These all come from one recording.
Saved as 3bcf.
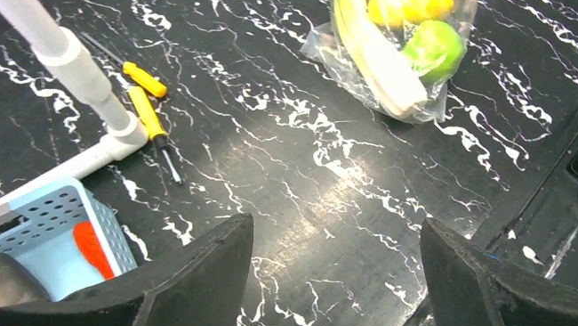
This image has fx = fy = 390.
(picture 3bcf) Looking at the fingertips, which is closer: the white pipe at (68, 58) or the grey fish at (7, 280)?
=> the white pipe
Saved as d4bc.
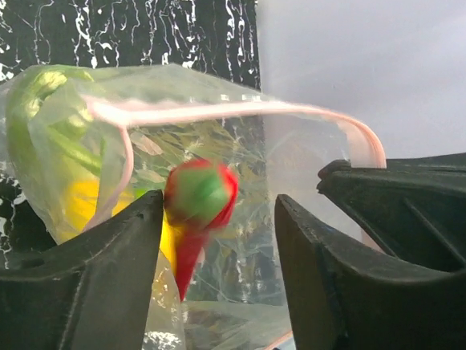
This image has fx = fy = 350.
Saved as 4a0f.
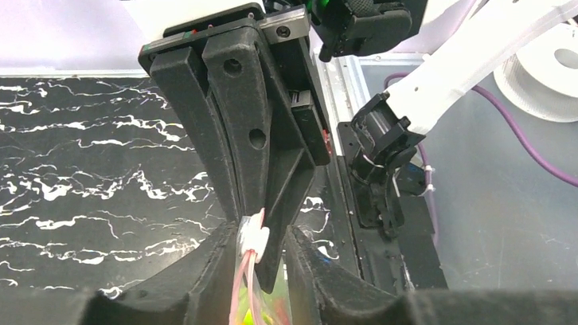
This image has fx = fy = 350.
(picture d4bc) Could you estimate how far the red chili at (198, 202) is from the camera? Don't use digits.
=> fourteen centimetres
